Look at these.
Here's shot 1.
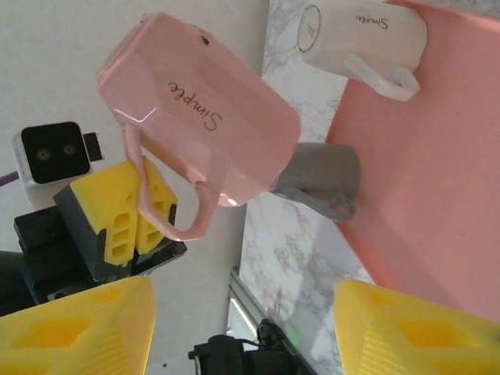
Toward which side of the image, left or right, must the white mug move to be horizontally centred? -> left
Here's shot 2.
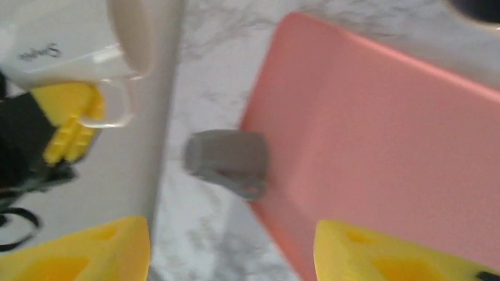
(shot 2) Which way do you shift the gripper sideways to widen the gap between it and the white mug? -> right
